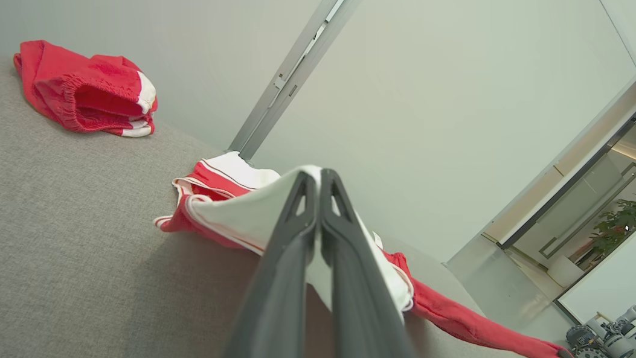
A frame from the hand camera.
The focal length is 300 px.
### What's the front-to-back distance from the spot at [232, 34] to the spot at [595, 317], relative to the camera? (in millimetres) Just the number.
2157

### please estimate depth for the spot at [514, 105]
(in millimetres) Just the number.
958

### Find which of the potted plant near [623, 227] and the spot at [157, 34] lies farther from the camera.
potted plant near [623, 227]

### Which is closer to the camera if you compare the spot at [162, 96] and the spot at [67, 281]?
spot at [67, 281]

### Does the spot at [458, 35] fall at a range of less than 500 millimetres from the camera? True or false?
False

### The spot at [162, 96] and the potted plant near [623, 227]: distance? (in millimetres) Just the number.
5062

